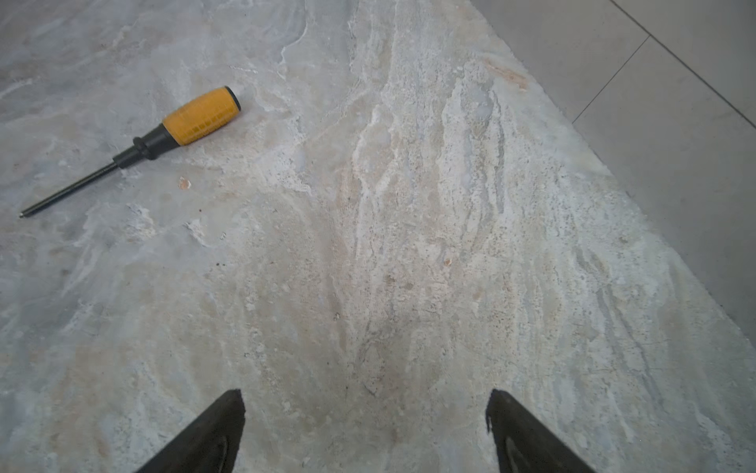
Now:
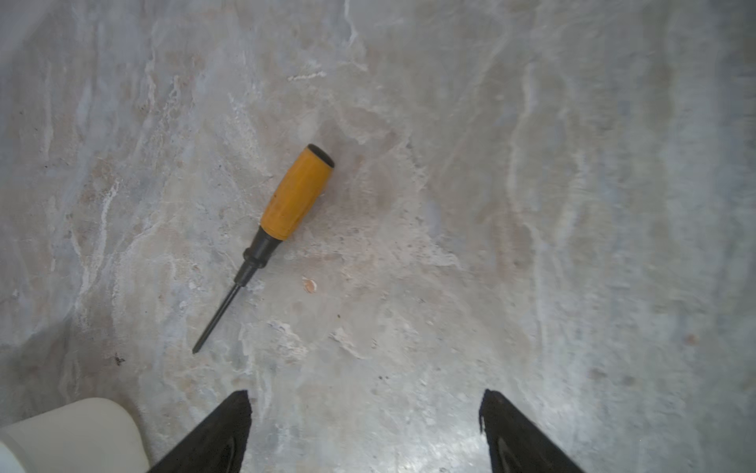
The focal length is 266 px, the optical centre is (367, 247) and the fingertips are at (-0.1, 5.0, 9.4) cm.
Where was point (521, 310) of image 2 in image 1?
[346, 229]
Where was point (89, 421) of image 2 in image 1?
out of view
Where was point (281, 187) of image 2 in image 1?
[191, 101]
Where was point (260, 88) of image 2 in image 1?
[207, 64]
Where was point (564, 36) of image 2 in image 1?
[396, 99]
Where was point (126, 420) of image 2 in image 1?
out of view
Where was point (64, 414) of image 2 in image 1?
out of view
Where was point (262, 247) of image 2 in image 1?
[156, 139]
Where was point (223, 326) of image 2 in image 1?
[76, 200]
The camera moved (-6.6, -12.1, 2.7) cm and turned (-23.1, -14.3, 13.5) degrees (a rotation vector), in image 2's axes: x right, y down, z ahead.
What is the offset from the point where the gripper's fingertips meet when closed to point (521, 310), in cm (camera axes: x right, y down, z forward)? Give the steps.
Match in image 1: (346, 229)
Lens distortion: small
Without the rotation = (346, 229) rotated by (23.1, 14.3, -13.5) degrees = (397, 109)
Disparity in y = 109 - 310 = -201 px
Pixels from centre = 109 - 247 = -138 px
Depth = (focal length * move down - pixels from centre * move ahead) / disparity = (266 * (-12.1) - (-138) * 2.7) / (-201) = (-3218.6 - (-372.6)) / (-201) = -2846 / (-201) = 14.2 cm
Right of the camera ~ 8.2 cm
Down from the camera ~ 3.2 cm
Offset = (right, down, depth) - fingertips = (8.2, 3.2, 14.2) - (-0.1, 5.0, 9.4) = (8.3, -1.8, 4.8) cm
Between the fingers? no
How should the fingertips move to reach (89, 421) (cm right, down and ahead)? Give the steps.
Match in image 1: out of view, so can't triangulate
Depth by eye ~ 18.4 cm
Right of the camera ~ -19.4 cm
Down from the camera ~ 11.3 cm
Offset = (right, down, depth) - fingertips = (-19.4, 11.3, 18.4) - (-0.1, 5.0, 9.4) = (-19.3, 6.3, 9.0) cm
Between the fingers? no
